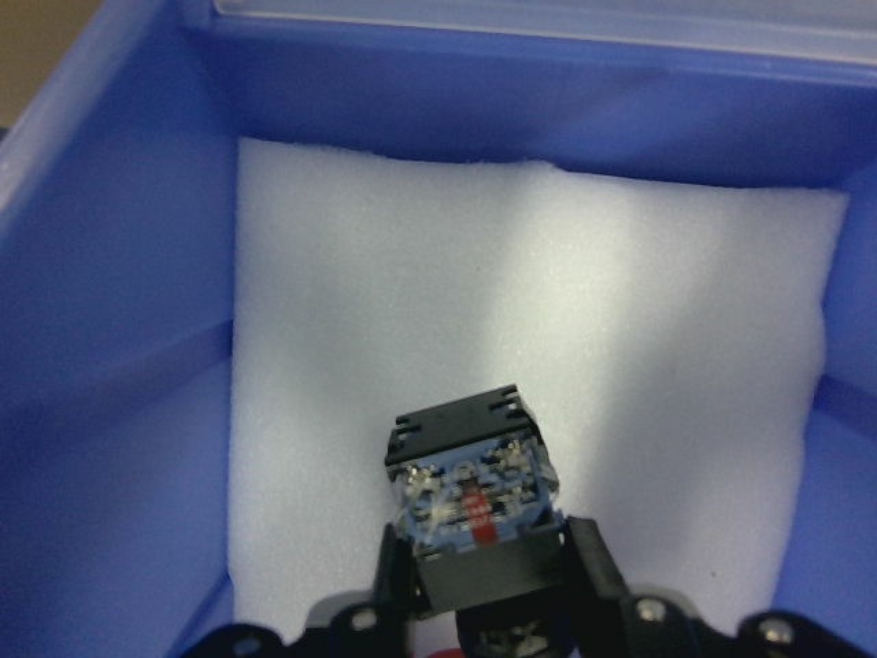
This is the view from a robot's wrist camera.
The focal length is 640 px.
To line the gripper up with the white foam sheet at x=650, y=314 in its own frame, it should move 4.9 cm right and 5.9 cm up.
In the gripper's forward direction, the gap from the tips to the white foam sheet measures 3.1 cm.
